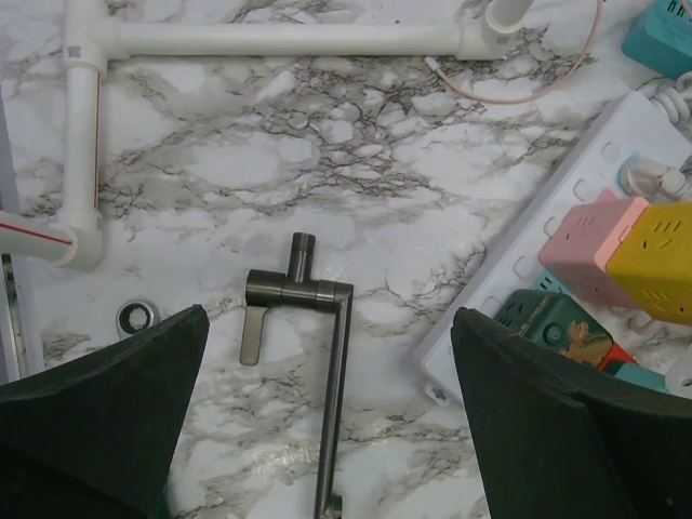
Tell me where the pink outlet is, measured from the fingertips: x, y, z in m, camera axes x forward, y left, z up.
[0.150, -0.172, 0.032]
